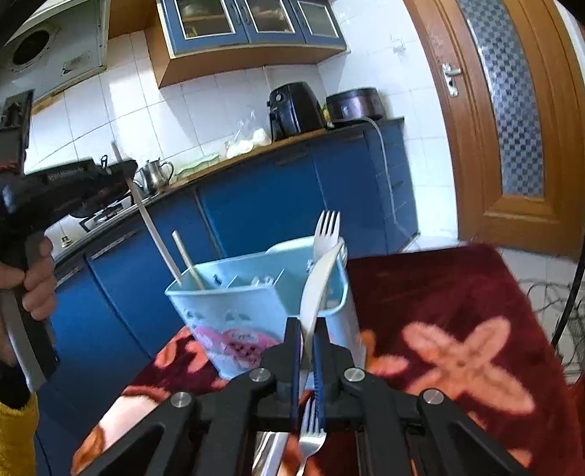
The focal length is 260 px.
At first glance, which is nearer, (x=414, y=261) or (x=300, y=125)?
(x=414, y=261)

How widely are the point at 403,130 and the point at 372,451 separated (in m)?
1.641

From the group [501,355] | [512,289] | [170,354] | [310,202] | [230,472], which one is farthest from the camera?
[310,202]

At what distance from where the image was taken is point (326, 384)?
0.234ft

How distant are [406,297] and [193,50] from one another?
1148 millimetres

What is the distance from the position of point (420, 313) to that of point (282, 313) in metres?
0.196

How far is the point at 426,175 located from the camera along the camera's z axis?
54.85 inches

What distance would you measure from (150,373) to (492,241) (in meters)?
1.632

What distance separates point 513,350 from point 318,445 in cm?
22.6

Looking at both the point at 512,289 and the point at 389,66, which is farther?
the point at 389,66

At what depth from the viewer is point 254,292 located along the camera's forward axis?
0.685 feet

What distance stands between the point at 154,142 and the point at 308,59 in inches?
43.44

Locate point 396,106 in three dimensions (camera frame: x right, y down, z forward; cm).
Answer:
(61.3, -81.0, 132.1)

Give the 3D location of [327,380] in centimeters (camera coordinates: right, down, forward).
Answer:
(1.1, 4.6, 7.3)

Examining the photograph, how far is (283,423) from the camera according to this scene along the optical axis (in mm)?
61

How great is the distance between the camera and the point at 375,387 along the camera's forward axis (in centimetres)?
6.9

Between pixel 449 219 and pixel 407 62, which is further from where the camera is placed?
pixel 449 219

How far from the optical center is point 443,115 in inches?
43.08

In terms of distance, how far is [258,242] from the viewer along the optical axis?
2.891 feet

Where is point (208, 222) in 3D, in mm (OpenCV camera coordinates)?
(-261, -50, 767)

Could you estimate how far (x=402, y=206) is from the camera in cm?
143.0

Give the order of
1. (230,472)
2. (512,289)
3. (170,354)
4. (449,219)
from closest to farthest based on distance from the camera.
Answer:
(230,472), (512,289), (170,354), (449,219)

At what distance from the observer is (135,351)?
0.636 m
